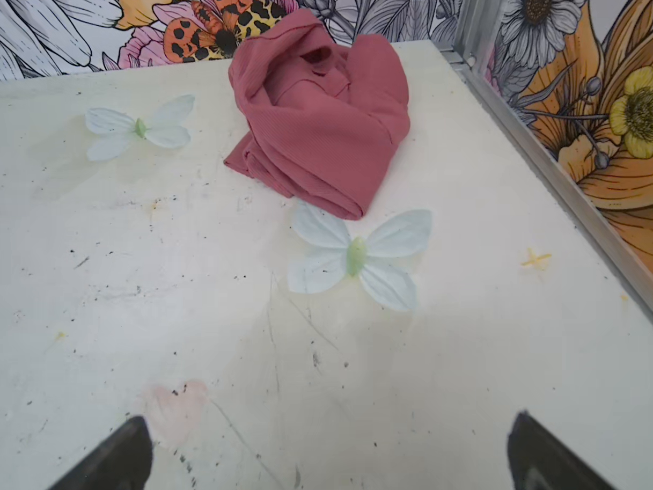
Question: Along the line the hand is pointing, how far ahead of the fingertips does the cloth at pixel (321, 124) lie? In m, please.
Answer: 0.182

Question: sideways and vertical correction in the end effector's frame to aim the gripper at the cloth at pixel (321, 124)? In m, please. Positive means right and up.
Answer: -0.002, 0.038

